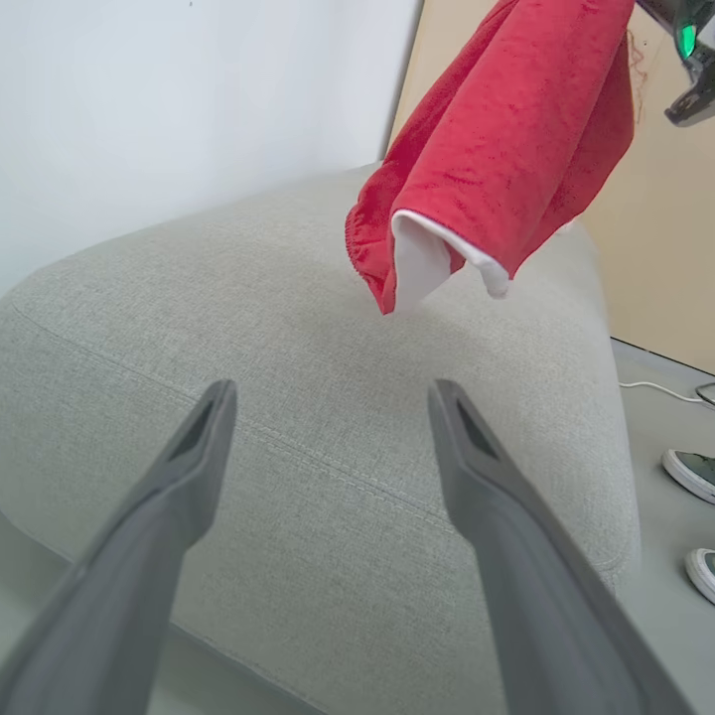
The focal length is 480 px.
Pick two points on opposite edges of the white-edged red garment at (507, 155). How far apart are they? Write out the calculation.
Real size ≈ 11.9 cm
Edges: (426, 93), (581, 213)
Size in pixels = √((581 − 426)² + (213 − 93)²) = 196 px
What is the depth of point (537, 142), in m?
0.233
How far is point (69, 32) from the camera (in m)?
0.472
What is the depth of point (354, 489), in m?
0.311
